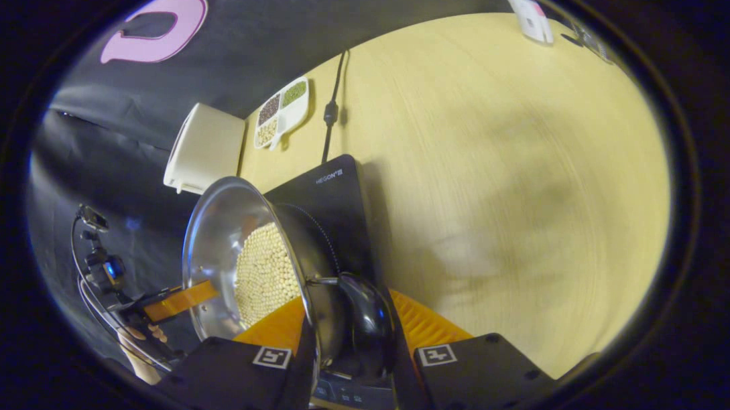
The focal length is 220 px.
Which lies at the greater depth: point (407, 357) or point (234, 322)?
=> point (234, 322)
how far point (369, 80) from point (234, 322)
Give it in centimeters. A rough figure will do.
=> 47
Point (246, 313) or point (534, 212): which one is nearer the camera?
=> point (534, 212)
